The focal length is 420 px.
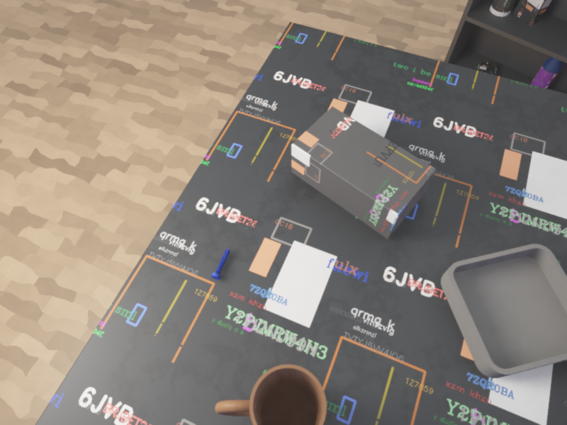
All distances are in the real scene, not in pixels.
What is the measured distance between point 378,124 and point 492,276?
272mm

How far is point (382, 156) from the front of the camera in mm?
534

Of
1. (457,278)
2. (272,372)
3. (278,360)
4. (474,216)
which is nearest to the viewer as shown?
(272,372)

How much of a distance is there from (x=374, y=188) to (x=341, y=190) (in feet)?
0.154

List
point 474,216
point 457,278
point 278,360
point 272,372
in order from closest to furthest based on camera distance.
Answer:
point 272,372 → point 278,360 → point 457,278 → point 474,216

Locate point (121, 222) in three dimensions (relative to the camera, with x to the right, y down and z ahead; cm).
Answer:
(-53.6, 3.2, 139.2)

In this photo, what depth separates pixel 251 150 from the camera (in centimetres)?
62.3

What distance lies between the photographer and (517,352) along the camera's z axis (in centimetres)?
47.4

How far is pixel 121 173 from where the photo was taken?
148.6cm

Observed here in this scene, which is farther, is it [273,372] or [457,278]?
[457,278]

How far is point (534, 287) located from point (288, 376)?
32.3 centimetres

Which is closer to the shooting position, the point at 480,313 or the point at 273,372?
the point at 273,372

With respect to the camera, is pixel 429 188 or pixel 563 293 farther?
pixel 429 188

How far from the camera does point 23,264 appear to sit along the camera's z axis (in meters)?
1.324

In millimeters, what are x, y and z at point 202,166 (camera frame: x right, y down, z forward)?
(-118, -66, 610)

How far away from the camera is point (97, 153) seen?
1.532 meters

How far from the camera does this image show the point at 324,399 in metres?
0.357

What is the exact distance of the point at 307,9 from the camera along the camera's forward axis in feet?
6.250

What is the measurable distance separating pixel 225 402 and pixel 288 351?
0.401 ft

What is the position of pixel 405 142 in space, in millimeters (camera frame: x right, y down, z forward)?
(182, -105, 625)

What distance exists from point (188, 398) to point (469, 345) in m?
0.319

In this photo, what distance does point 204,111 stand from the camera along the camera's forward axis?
1.620 meters

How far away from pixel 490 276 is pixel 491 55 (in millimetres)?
1495
